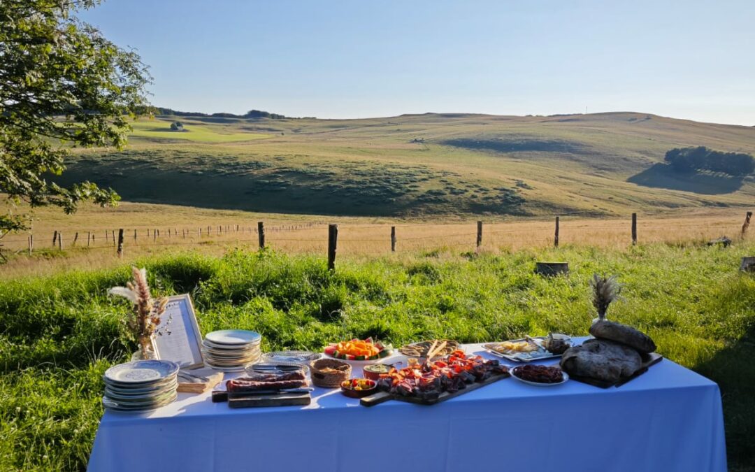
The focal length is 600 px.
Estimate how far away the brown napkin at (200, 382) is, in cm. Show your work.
Edge pixels: (177, 379), (223, 379)
True size ≈ 27.6 cm
Apparent size = 223 − 177 = 46 px
Distance from the camera = focal length × true size ÷ apparent size = 600 × 27.6 ÷ 46 = 360.0 cm
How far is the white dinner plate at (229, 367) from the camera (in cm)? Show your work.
Edge pixels: (204, 362), (255, 362)
True size ≈ 34.1 cm
Apparent size = 255 − 204 = 51 px
Distance from the camera = focal length × true size ÷ apparent size = 600 × 34.1 ÷ 51 = 401.2 cm
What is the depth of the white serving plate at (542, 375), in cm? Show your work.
Edge pixels: (509, 373), (568, 378)
True size ≈ 37.6 cm
Apparent size = √((568 − 509)² + (378 − 373)²) = 59 px
Distance from the camera = focal length × true size ÷ apparent size = 600 × 37.6 ÷ 59 = 382.4 cm
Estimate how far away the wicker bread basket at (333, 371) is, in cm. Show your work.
Edge pixels: (309, 372), (351, 372)
True size ≈ 25.3 cm
Apparent size = 351 − 309 = 42 px
Distance from the camera = focal length × true size ÷ apparent size = 600 × 25.3 ÷ 42 = 361.4 cm
